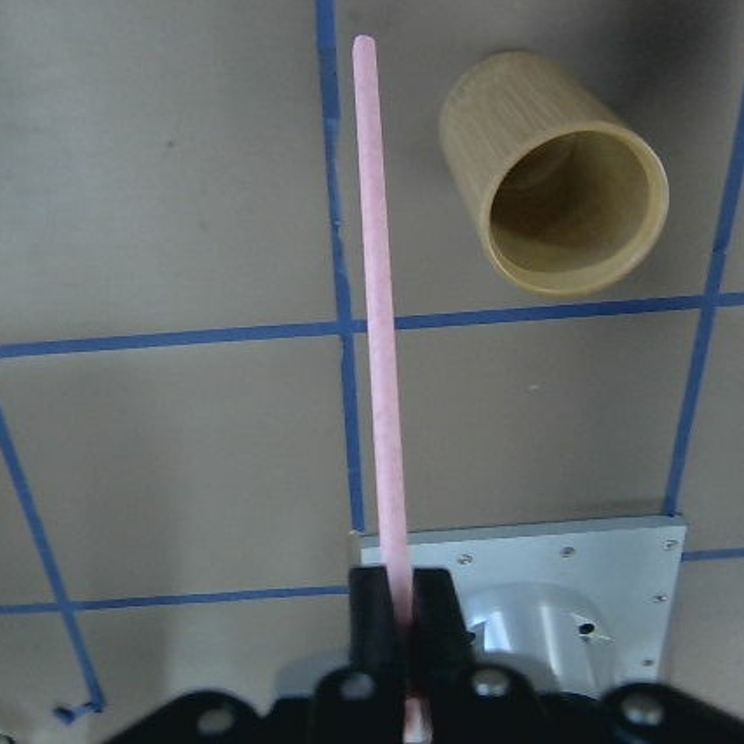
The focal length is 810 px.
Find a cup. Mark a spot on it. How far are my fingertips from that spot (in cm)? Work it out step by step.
Where the fingertips would meet: pixel (399, 617), depth ~ 16.0 cm
Cup: pixel (563, 187), depth ~ 44.4 cm
Forward = object depth - fingertip depth = 44.4 - 16.0 = 28.4 cm
Right of the fingertips ~ 11.1 cm
Down from the fingertips ~ -13.4 cm
Distance = sqrt(forward**2 + right**2 + down**2) = sqrt(28.4**2 + 11.1**2 + (-13.4)**2) = 33.3 cm
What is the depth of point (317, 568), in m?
0.642
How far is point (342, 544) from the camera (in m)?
0.629
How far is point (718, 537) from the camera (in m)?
0.638
